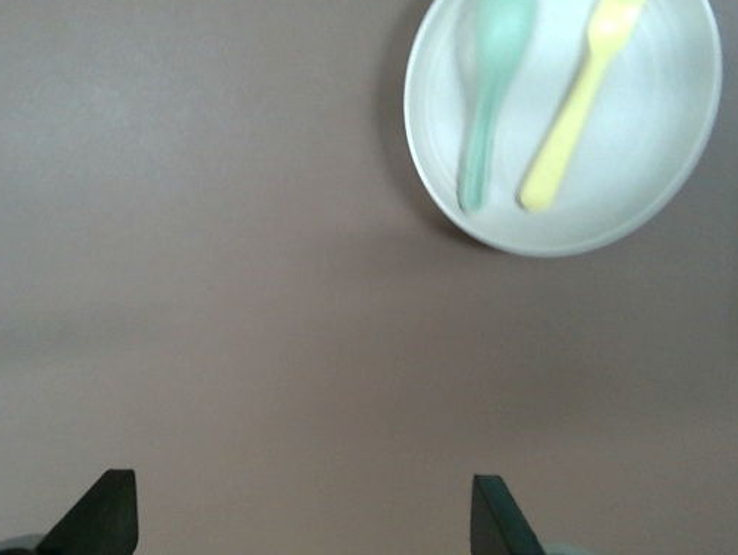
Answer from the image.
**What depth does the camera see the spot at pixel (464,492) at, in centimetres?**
The estimated depth of the spot at pixel (464,492) from the camera is 46.9 centimetres.

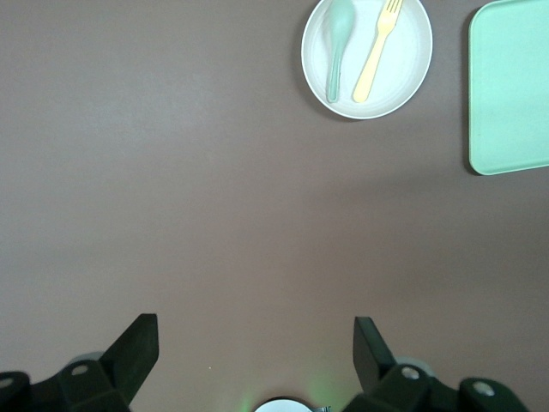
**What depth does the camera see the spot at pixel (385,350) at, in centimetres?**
The estimated depth of the spot at pixel (385,350) from the camera is 12.0 centimetres.

